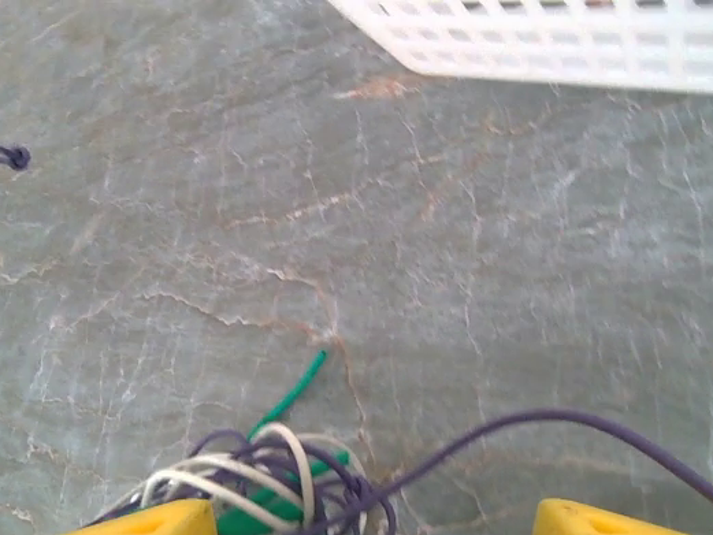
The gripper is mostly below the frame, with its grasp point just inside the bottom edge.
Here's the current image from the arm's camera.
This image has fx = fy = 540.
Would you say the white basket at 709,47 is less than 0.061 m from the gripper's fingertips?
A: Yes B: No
B: No
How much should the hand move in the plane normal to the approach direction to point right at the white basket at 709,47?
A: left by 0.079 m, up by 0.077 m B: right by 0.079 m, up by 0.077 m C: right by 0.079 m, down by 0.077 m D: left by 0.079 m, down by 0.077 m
B: right by 0.079 m, up by 0.077 m
